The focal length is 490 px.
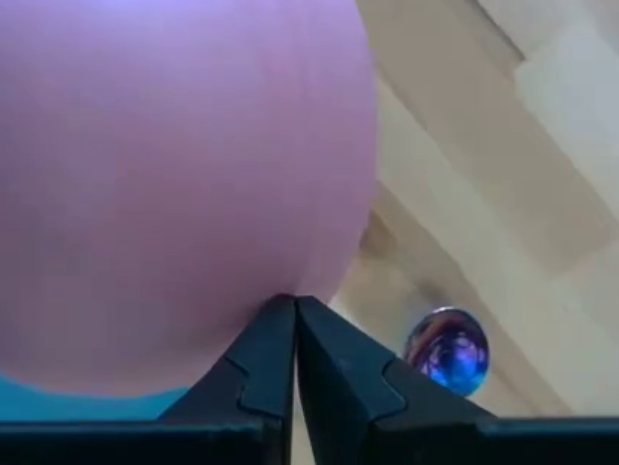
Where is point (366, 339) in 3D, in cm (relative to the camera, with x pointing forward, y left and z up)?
(8.3, -0.9, -1.8)

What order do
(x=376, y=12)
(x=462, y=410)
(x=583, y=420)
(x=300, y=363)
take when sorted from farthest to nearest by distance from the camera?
(x=376, y=12), (x=300, y=363), (x=462, y=410), (x=583, y=420)

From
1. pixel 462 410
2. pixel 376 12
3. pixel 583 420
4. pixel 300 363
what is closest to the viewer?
pixel 583 420

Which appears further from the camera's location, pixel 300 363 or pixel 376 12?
pixel 376 12

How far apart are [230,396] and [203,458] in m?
0.029

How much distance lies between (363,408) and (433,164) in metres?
0.203

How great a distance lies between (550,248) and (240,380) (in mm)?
229

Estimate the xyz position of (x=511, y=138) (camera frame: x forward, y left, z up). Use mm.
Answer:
(246, -97, 45)

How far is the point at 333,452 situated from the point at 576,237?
0.729 ft

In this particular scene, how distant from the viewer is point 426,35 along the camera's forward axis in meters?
0.238

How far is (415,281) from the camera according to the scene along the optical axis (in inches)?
10.24

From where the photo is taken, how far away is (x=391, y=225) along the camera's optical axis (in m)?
0.255

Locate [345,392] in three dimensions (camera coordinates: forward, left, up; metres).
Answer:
(0.068, -0.005, -0.022)

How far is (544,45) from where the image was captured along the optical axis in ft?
0.781

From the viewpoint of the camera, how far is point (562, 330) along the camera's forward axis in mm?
265

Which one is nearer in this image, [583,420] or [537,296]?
[583,420]

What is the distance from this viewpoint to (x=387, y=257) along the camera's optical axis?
0.846ft

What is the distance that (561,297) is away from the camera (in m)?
0.261

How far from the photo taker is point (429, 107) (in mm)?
244

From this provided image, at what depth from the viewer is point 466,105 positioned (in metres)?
0.244

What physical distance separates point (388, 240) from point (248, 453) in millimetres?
227
